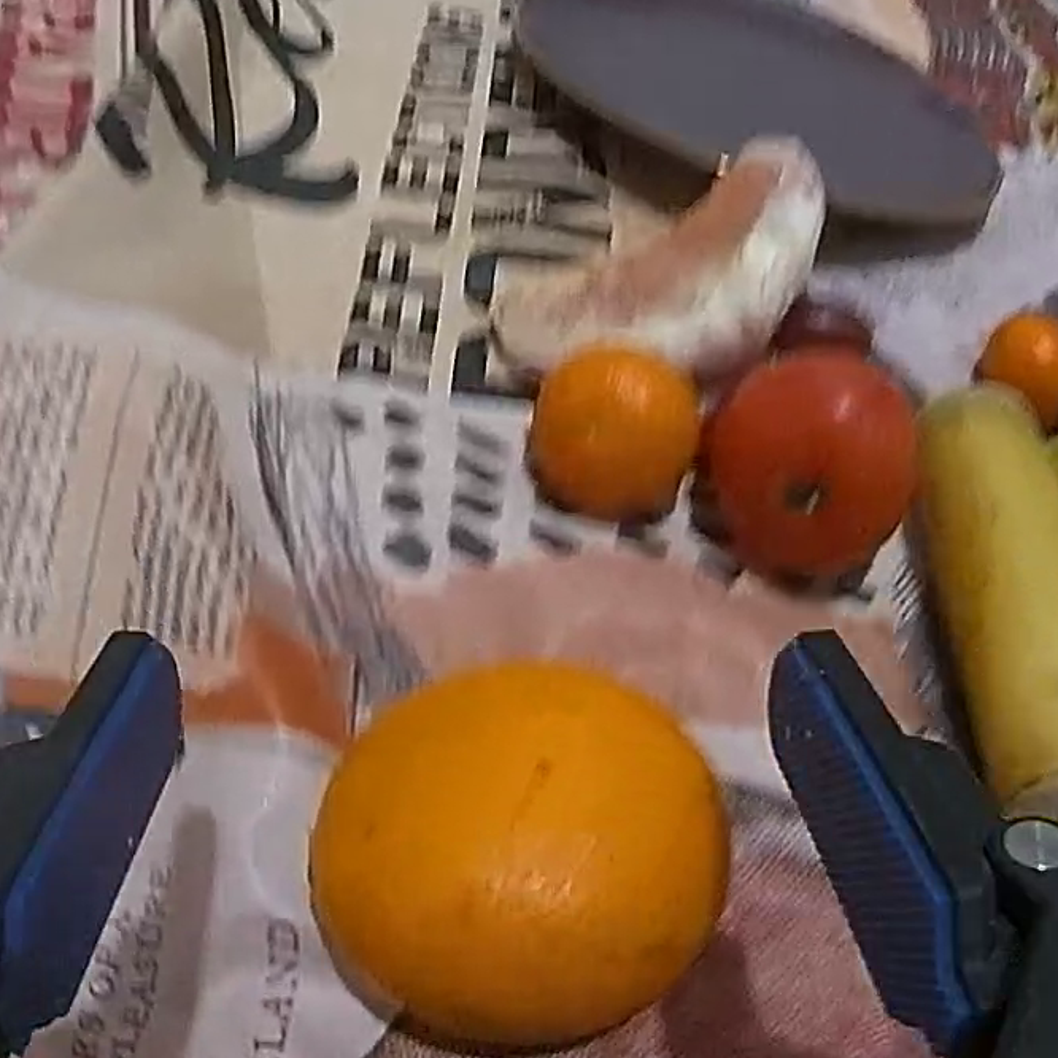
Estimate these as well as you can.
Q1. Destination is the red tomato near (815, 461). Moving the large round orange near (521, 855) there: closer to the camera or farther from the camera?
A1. Farther.

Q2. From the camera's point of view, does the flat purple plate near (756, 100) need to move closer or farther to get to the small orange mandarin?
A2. Closer.

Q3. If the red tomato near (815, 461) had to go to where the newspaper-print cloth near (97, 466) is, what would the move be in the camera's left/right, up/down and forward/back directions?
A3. 15.0 centimetres left / 0.2 centimetres down / 0.6 centimetres forward.

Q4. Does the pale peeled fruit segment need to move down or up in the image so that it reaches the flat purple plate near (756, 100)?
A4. Up.

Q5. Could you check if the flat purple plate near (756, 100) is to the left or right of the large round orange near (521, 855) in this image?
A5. Right.

